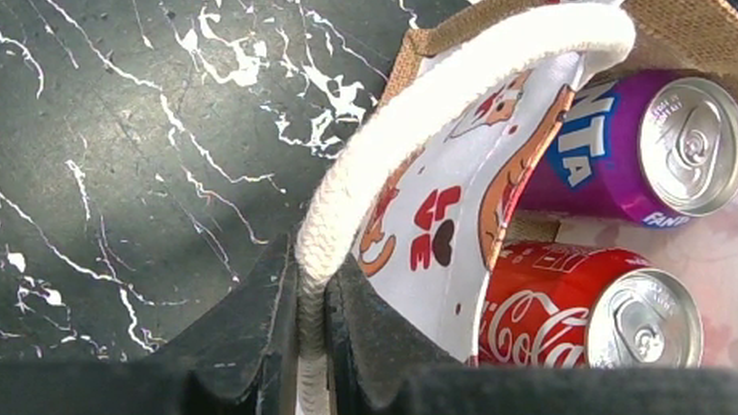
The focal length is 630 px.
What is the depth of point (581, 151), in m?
0.25
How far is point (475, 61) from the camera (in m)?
0.12
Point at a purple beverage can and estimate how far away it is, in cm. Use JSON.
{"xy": [650, 146], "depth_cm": 23.4}
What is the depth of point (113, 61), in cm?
28.4
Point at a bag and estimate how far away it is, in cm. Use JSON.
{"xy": [498, 69], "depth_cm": 11.6}
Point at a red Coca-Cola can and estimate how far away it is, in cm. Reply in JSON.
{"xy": [565, 305], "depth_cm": 23.2}
